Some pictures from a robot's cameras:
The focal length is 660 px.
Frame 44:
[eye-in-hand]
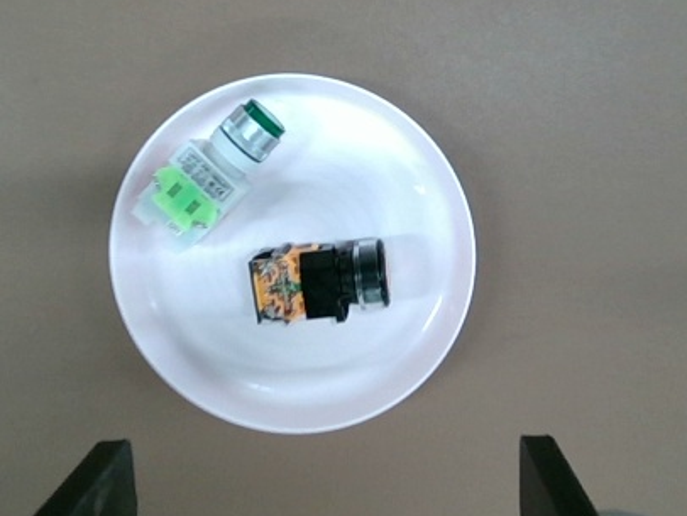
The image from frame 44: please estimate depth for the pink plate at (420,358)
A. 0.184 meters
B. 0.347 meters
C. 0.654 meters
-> B. 0.347 meters
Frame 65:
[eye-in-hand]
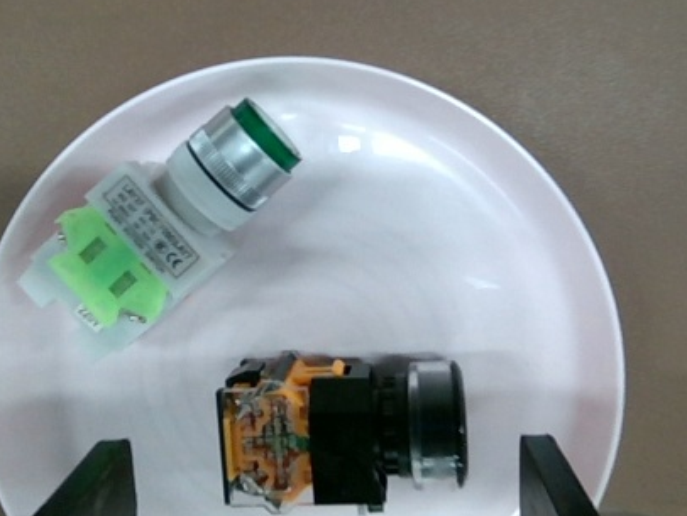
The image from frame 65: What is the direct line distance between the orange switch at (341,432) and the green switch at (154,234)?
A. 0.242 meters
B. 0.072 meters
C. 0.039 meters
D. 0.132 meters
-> B. 0.072 meters
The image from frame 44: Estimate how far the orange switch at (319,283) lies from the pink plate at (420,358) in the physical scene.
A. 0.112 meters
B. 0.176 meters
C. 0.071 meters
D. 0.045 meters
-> C. 0.071 meters
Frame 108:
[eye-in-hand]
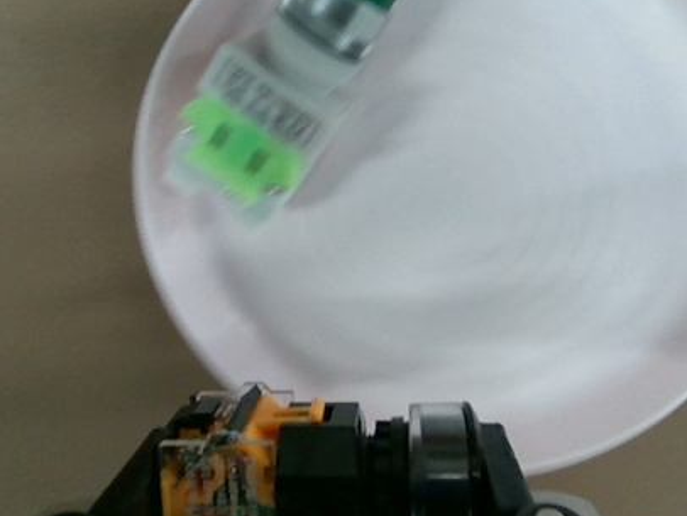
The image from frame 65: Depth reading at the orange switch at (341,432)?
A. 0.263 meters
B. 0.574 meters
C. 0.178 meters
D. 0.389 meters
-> C. 0.178 meters
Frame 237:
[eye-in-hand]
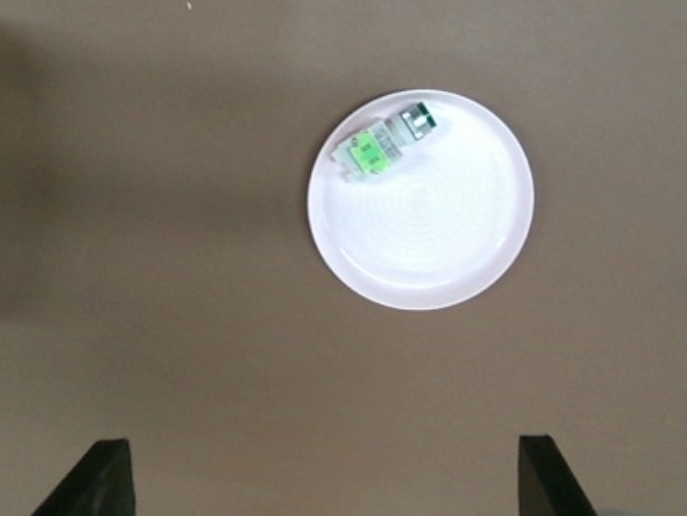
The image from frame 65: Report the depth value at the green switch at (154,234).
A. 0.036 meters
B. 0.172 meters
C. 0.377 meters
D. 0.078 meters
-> B. 0.172 meters
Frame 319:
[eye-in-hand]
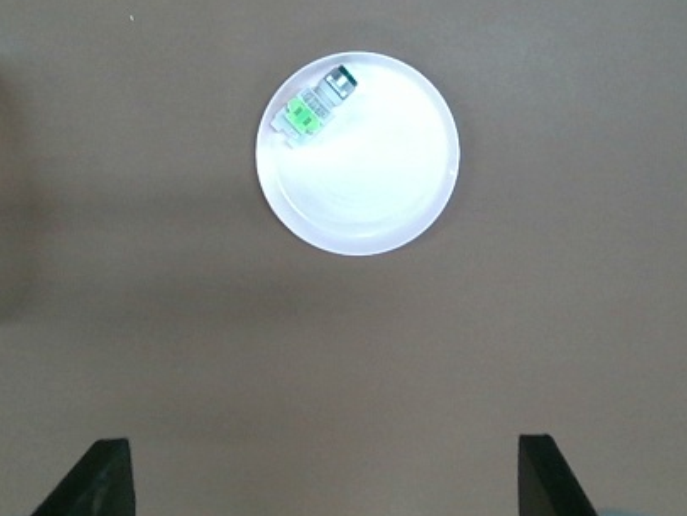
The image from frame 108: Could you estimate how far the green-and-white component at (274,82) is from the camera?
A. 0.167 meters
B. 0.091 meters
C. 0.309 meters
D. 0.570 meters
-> A. 0.167 meters
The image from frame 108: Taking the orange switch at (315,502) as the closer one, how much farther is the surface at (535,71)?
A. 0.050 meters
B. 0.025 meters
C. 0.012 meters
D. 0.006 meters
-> A. 0.050 meters
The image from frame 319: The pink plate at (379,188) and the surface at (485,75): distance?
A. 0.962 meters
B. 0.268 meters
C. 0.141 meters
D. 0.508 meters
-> C. 0.141 meters
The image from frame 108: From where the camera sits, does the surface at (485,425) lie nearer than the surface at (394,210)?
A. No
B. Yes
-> B. Yes
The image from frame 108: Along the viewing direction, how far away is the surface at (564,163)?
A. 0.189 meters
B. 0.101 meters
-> A. 0.189 meters
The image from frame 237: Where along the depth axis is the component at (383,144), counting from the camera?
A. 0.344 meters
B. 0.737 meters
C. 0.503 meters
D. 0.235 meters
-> C. 0.503 meters
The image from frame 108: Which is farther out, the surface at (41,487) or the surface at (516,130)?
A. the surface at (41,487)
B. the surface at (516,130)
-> A. the surface at (41,487)
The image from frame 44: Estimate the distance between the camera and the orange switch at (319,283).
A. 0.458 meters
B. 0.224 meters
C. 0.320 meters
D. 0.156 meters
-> C. 0.320 meters
